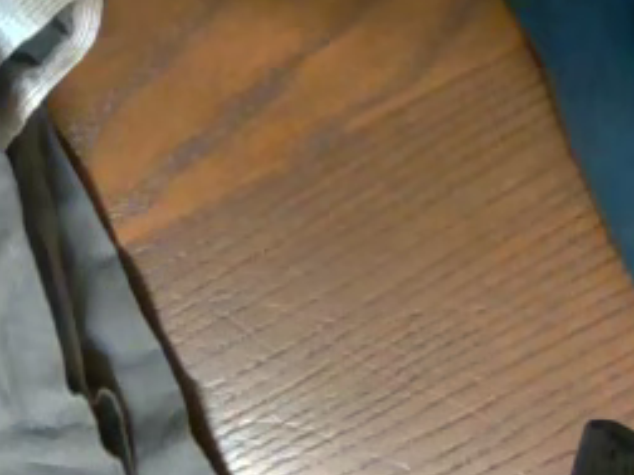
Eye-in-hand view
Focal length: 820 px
Are the camera and point <157, 405> more than 500 mm apart? True or false?
false
Is point <283, 13> less than 100 mm from the camera? True or false?
false
Estimate depth: point <343, 245>. Report lengths in mm. No need to be exact. Number only.
216
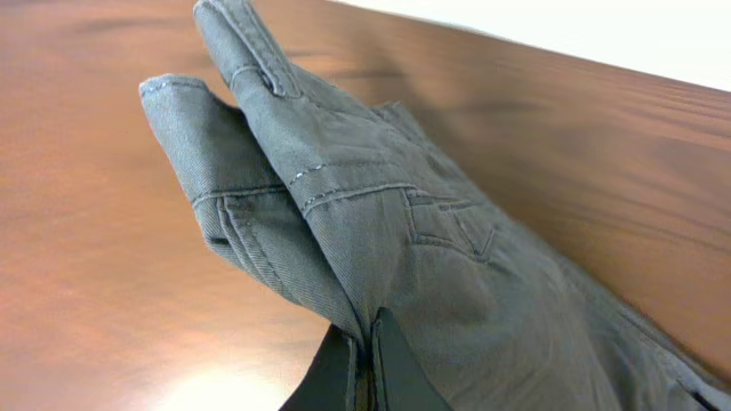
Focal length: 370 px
Are the camera and point <402, 145> more than 500 mm apart? True or false?
false
Is point <17, 217> less than 200 mm from the camera? True or false?
false
Estimate depth: point <289, 391>. Report lengths in mm. No need to be exact. Number only.
259
